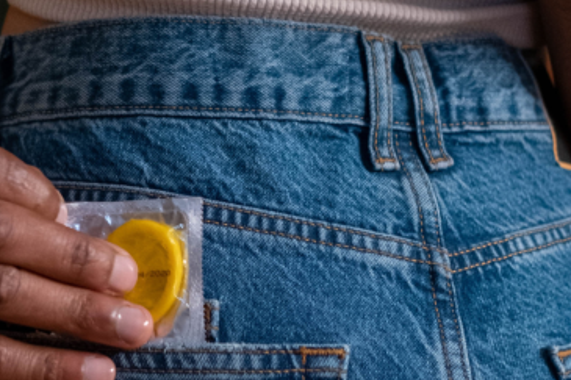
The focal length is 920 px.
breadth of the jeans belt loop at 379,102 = 1.1 centimetres
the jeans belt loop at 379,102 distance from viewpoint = 40.1 centimetres
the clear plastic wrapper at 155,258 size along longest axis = 6.6 centimetres
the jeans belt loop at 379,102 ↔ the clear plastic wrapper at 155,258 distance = 11.7 centimetres
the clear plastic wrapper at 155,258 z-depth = 37.2 centimetres
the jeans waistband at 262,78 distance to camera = 39.4 centimetres
